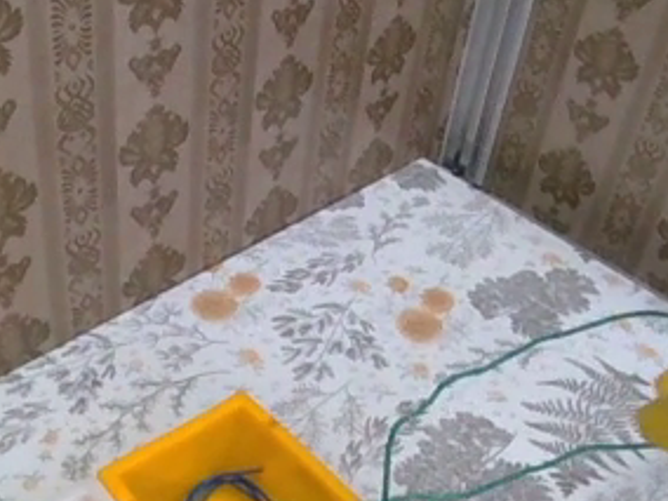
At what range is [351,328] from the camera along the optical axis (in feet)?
2.652

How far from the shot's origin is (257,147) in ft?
2.652

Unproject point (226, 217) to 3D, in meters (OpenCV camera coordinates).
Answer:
(-0.098, -0.030, 0.828)

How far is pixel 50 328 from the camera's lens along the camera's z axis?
0.727 meters

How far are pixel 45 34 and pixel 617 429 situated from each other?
1.746 feet

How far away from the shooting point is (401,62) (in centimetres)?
90.6

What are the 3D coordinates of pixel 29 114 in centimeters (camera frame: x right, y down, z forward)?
(-20.7, -9.3, 60.1)

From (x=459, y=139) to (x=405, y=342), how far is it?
323mm

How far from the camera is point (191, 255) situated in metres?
0.817

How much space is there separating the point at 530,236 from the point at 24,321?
1.665 feet

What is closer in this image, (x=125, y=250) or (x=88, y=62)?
(x=88, y=62)

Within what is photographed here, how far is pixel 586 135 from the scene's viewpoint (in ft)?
3.167

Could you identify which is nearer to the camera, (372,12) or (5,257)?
(5,257)

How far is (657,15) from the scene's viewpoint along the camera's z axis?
862 mm

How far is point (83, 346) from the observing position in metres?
0.748

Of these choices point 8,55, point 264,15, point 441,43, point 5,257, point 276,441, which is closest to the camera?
point 8,55

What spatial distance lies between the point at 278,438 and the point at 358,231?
1.138 feet

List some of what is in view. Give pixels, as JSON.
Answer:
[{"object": "cable", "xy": [537, 342]}]
